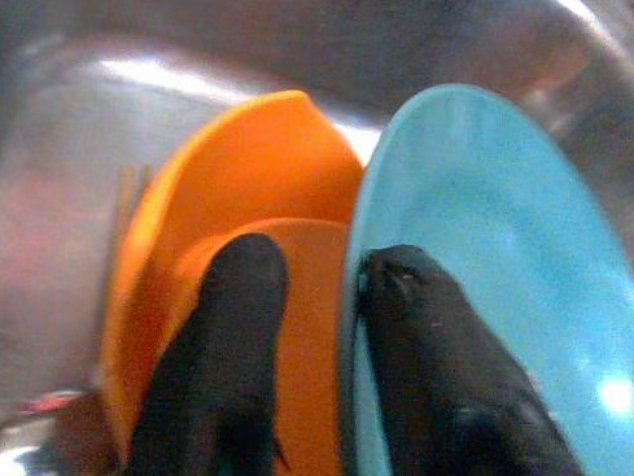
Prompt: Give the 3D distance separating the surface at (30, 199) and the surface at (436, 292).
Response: 208 millimetres

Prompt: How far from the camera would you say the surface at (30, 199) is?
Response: 226 millimetres

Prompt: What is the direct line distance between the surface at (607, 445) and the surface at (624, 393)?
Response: 21 millimetres

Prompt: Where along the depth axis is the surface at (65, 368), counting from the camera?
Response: 197 millimetres

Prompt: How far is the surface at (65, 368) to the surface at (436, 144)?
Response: 160 millimetres

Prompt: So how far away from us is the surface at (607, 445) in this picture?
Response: 201 millimetres

